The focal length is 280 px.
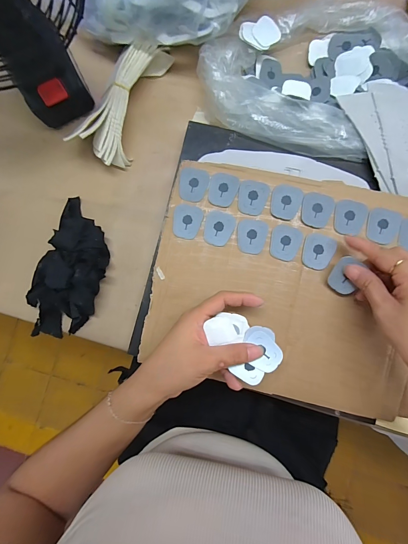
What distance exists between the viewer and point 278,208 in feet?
1.055

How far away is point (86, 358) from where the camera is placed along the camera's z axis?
1107 millimetres

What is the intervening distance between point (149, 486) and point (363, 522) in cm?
114.2

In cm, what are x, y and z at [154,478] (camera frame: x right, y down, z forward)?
(-4.2, 17.5, 24.0)

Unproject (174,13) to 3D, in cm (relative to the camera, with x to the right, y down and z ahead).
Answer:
(-3.8, -33.2, 36.5)

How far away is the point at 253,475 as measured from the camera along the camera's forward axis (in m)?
0.257

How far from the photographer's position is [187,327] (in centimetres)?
27.0

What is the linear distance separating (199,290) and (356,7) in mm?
400

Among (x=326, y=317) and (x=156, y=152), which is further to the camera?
(x=156, y=152)

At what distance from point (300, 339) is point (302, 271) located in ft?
0.253

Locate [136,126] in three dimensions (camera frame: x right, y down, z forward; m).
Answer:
(-0.093, -0.201, 0.391)

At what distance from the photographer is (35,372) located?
111.2cm

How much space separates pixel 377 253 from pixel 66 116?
41.7cm

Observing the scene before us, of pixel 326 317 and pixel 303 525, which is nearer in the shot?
pixel 303 525

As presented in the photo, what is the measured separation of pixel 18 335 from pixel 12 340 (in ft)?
0.095

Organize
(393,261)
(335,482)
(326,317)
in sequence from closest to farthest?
1. (393,261)
2. (326,317)
3. (335,482)

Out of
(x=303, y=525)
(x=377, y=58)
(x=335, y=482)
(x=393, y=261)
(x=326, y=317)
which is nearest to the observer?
(x=303, y=525)

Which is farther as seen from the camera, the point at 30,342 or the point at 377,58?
the point at 30,342

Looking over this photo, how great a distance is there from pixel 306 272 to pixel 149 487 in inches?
10.03

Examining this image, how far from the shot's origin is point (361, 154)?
34.0 cm

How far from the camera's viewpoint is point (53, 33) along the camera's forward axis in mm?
311

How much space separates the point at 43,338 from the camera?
108.2cm

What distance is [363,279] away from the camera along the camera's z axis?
280 millimetres
